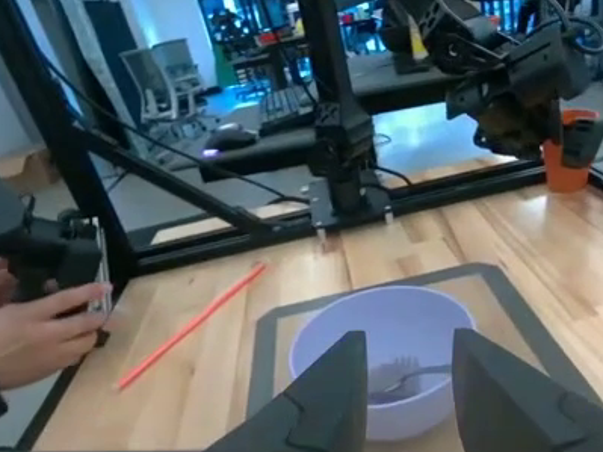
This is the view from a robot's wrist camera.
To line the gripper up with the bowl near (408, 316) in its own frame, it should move 2.7cm to the right and 14.4cm down.
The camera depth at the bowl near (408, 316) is 44.7cm.
